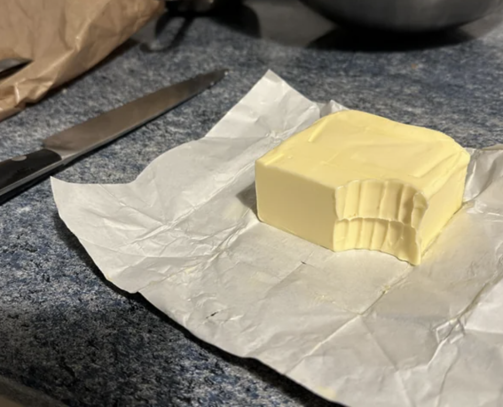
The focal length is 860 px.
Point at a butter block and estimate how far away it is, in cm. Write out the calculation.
Position in the image: (363, 184)
Endpoints: (255, 184), (462, 185)
Size in the image = √((462 - 255)² + (185 - 184)²) = 207 px
True size ≈ 10.0 cm
Distance = focal length · true size / size in the image = 860 · 10.0 / 207 = 41.5 cm
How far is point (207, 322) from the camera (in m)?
0.374
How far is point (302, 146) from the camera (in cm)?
42.7
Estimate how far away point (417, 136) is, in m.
0.431
